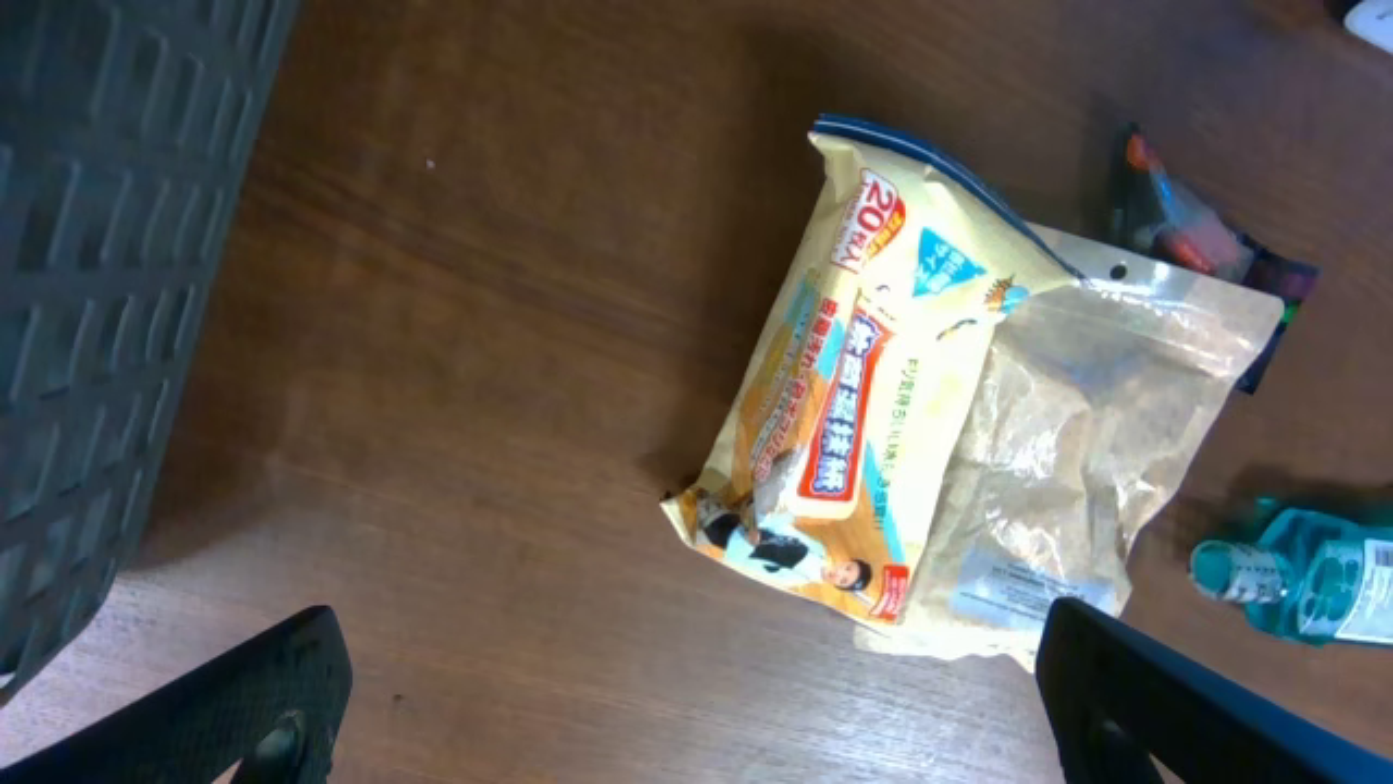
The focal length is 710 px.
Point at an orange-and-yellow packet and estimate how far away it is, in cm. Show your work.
Location: (921, 260)
Edges: (788, 590), (959, 163)
Size in the image = √((959 - 788)² + (590 - 163)²) = 460 px
True size ≈ 19.4 cm
Distance = focal length · true size / size in the image = 710 · 19.4 / 460 = 29.9 cm
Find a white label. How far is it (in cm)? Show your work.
Location: (1004, 595)
Edges: (1026, 627), (1041, 573)
Size in the image = √((1041 - 1026)² + (627 - 573)²) = 56 px
True size ≈ 2.9 cm
Distance = focal length · true size / size in the image = 710 · 2.9 / 56 = 36.8 cm
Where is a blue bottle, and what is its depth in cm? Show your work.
Location: (1309, 578)
Edges: (1291, 508), (1291, 639)
Size in the image = 639 - 508 = 131 px
True size ≈ 7.0 cm
Distance = focal length · true size / size in the image = 710 · 7.0 / 131 = 37.9 cm
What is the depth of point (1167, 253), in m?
0.338
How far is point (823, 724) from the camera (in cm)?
37.9
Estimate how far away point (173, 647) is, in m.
0.317
